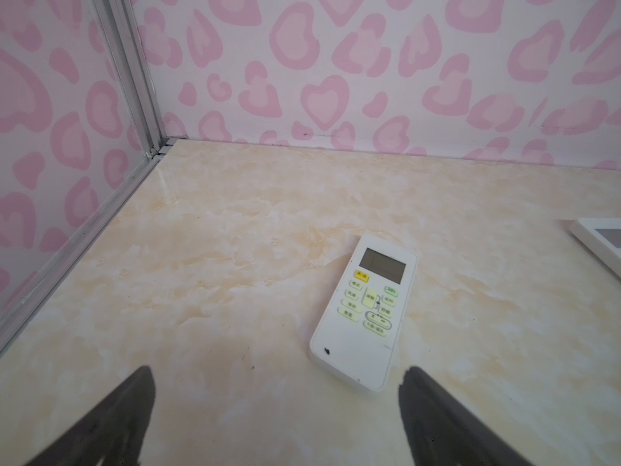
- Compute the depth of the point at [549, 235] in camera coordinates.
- About 32.3 cm
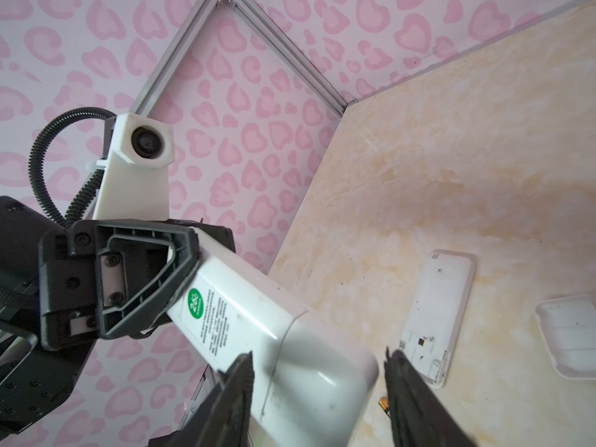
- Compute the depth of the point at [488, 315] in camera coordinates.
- About 23.1 cm
